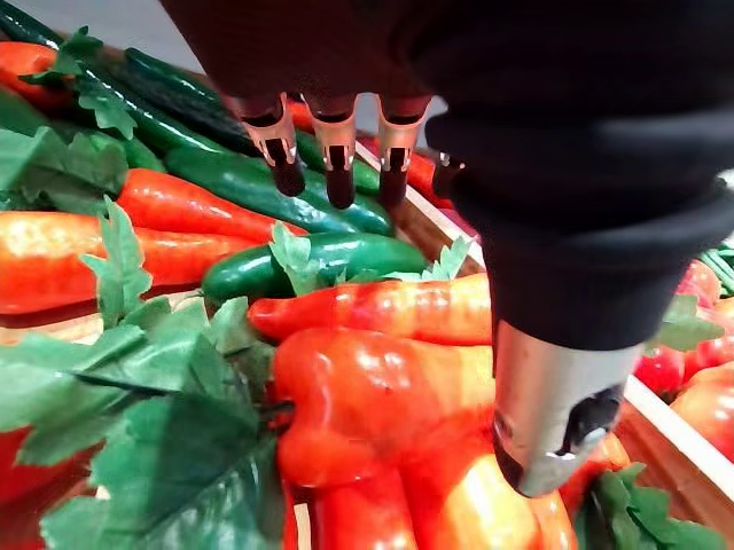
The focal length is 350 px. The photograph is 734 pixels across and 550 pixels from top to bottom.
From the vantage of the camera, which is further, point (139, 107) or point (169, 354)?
point (139, 107)

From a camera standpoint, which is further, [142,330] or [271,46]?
[142,330]

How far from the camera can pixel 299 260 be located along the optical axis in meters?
0.185

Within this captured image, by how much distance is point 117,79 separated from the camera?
282 millimetres

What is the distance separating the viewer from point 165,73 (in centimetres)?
31.9

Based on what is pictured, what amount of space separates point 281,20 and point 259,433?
0.092 meters

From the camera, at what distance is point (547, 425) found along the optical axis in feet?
0.227

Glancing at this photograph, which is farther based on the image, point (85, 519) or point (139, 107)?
point (139, 107)

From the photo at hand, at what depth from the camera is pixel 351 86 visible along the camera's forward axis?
8.3 centimetres

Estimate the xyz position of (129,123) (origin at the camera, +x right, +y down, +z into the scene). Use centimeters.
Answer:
(-19.1, -12.4, 26.7)

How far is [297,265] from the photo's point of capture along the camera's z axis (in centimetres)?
18.4

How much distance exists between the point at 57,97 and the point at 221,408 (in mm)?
294

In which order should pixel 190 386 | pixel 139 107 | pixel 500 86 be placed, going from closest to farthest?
1. pixel 500 86
2. pixel 190 386
3. pixel 139 107

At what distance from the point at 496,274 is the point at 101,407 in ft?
0.326

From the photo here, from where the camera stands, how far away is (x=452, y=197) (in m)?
0.064

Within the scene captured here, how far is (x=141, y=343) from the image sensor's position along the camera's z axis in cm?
9.8

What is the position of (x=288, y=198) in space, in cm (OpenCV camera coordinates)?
(-6.5, -6.3, 25.3)

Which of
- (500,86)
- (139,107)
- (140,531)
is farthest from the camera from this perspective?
(139,107)

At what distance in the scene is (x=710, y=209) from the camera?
49mm

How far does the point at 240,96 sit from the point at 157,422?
0.088m

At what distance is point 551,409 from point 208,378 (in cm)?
8.6

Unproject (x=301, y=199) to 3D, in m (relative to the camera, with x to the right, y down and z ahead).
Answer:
(-0.056, -0.062, 0.255)

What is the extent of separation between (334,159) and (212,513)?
0.143 metres
